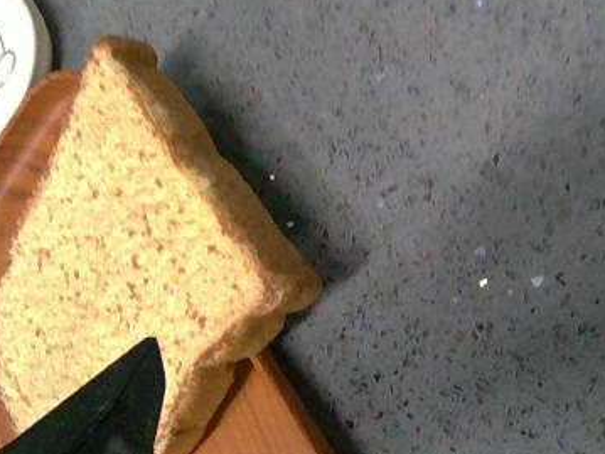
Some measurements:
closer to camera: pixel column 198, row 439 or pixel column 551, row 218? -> pixel column 551, row 218
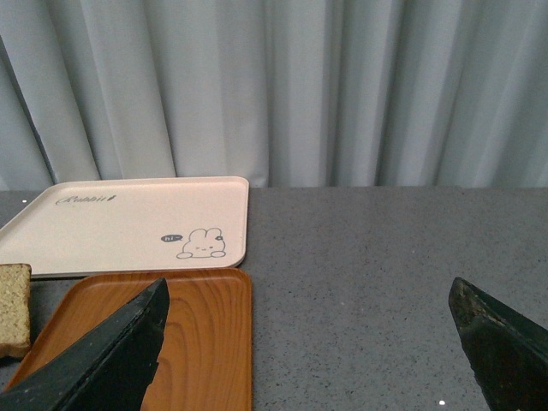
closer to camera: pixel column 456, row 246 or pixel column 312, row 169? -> pixel column 456, row 246
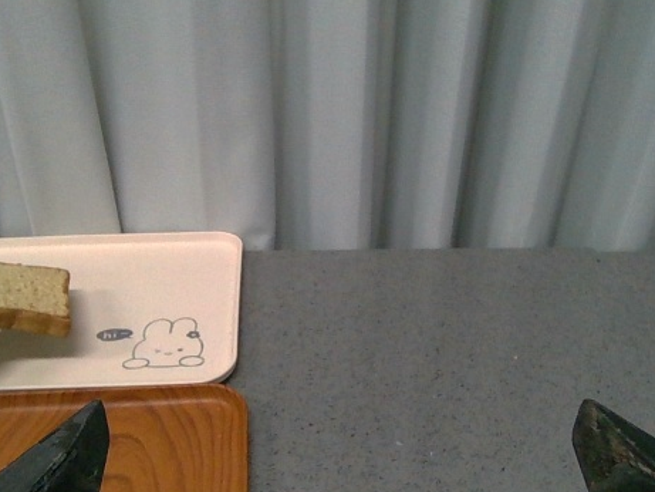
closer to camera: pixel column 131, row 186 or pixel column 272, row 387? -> pixel column 272, row 387
